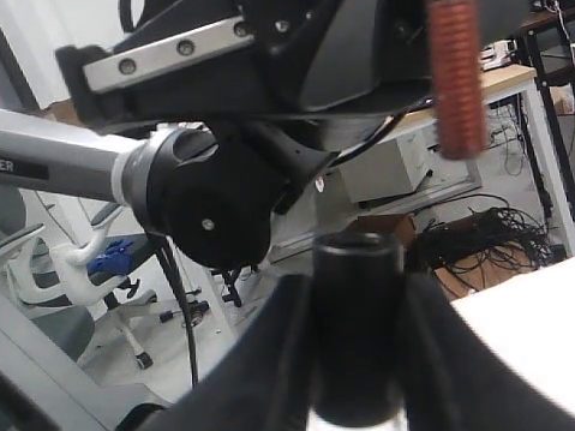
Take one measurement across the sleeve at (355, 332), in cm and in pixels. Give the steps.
Real size ~ 3.5 cm
Edge pixels: (351, 428), (360, 232)
Size in the image = sqrt((360 - 351)**2 + (428 - 232)**2) = 196 px
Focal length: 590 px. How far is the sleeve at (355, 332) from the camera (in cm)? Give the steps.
Depth = focal length * real size / size in the image = 590 * 3.5 / 196 = 10.5 cm
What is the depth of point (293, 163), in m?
0.267
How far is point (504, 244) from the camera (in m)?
2.093
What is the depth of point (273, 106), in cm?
16.9
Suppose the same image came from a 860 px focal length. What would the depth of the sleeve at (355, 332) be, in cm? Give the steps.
Depth = focal length * real size / size in the image = 860 * 3.5 / 196 = 15.4 cm
